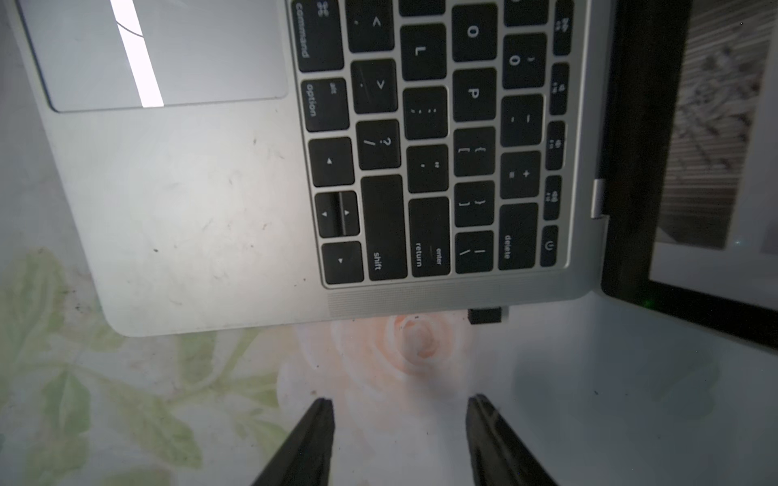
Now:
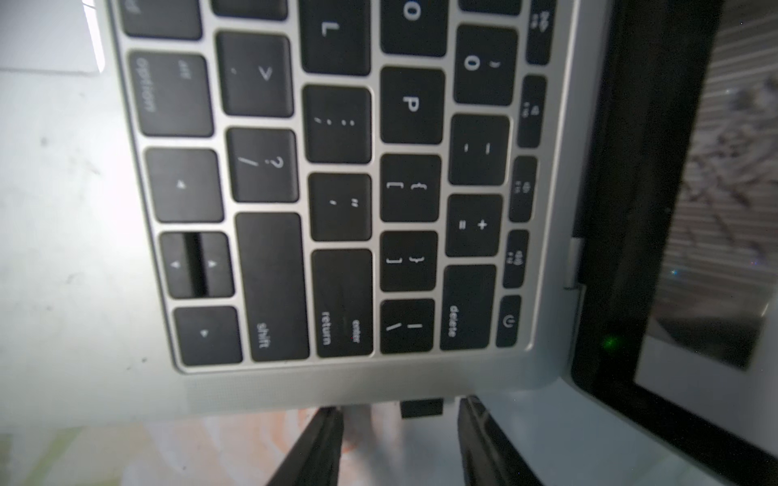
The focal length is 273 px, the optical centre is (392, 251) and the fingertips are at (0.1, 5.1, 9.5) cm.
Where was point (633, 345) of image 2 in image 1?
[646, 252]
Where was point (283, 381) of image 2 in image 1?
[390, 294]
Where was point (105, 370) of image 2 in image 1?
[281, 287]
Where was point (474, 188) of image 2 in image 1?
[519, 148]
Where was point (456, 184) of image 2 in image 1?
[506, 146]
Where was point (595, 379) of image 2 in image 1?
[620, 281]
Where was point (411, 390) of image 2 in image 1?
[478, 300]
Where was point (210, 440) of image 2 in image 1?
[334, 346]
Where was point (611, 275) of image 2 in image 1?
[627, 201]
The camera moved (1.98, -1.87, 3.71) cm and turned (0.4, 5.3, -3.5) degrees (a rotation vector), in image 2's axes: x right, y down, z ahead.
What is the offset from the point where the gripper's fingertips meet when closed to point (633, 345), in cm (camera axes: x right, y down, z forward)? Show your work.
Match in image 1: (646, 252)
Lens distortion: small
Without the rotation = (646, 252) rotated by (-0.4, -5.3, 3.5) degrees = (602, 267)
Disparity in y = 267 - 345 = -78 px
Pixels from centre = 267 - 251 = 16 px
Depth = (focal length * move down - pixels from centre * move ahead) / disparity = (273 * (-1.87) - 16 * 3.71) / (-78) = (-510.51 - 59.36) / (-78) = -569.87 / (-78) = 7.3 cm
Right of the camera: about 6.4 cm
Down from the camera: about 2.3 cm
From the fingertips = (right, down, depth) - fingertips = (6.4, 2.3, 7.3) - (0.1, 5.1, 9.5) = (6.3, -2.8, -2.2) cm
Would closing now pinch that exact spot? no
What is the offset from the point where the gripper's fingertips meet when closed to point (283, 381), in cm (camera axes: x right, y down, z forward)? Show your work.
Match in image 1: (390, 294)
Lens distortion: small
Without the rotation = (390, 294) rotated by (-0.4, -5.3, 3.5) degrees = (362, 295)
Disparity in y = 295 - 381 = -86 px
Pixels from centre = 295 - 251 = 44 px
Depth = (focal length * move down - pixels from centre * move ahead) / disparity = (273 * (-1.87) - 44 * 3.71) / (-86) = (-510.51 - 163.24) / (-86) = -673.75 / (-86) = 7.8 cm
Right of the camera: about -3.1 cm
Down from the camera: about 3.5 cm
From the fingertips = (right, down, depth) - fingertips = (-3.1, 3.5, 7.8) - (0.1, 5.1, 9.5) = (-3.2, -1.6, -1.7) cm
Would closing now pinch that exact spot? no
